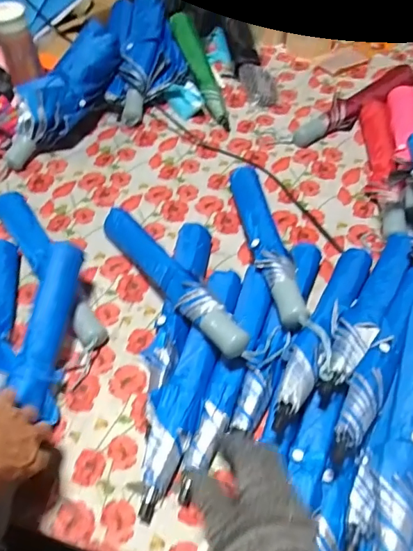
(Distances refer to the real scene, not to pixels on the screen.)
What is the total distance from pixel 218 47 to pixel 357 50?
0.349m

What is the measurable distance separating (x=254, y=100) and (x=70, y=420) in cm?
77.4

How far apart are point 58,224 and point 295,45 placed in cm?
79.1

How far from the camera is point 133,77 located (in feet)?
3.197

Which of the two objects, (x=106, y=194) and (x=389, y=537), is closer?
(x=389, y=537)

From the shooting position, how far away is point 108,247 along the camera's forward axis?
76.8cm

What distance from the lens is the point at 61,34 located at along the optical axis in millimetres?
1102

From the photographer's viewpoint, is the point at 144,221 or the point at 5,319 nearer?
the point at 5,319

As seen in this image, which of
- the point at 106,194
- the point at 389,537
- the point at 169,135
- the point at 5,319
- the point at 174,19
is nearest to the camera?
the point at 389,537

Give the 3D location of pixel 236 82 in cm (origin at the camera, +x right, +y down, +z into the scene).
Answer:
(6.9, -45.5, 106.2)

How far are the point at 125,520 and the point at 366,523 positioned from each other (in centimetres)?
26.3

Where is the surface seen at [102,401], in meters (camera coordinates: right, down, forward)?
(-0.138, 0.167, 0.602)

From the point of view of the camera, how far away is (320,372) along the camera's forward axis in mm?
536

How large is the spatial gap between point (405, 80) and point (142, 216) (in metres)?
0.683

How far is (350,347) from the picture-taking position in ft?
1.811

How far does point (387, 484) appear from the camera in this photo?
469 mm

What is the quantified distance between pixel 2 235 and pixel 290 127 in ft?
2.020

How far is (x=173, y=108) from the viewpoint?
98.9cm

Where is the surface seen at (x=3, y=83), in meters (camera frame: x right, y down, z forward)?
(-0.466, -0.441, 1.036)

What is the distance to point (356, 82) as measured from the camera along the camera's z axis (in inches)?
41.11

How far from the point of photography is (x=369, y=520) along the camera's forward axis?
47.1 centimetres

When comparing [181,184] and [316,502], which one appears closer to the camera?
[316,502]

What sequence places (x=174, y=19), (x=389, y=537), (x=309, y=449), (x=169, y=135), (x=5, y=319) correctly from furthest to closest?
(x=174, y=19), (x=169, y=135), (x=5, y=319), (x=309, y=449), (x=389, y=537)
